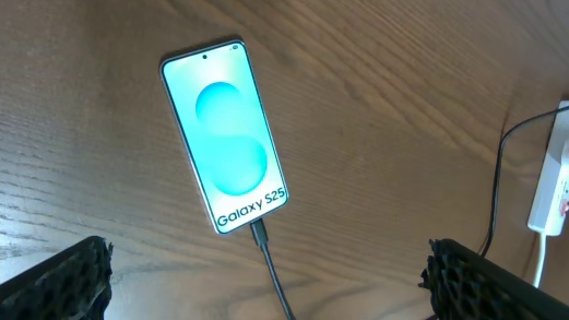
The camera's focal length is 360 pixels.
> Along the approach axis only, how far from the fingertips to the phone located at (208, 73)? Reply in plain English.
Looks like 18.9 centimeters.
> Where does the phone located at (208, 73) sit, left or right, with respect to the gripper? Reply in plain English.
Hmm, left.
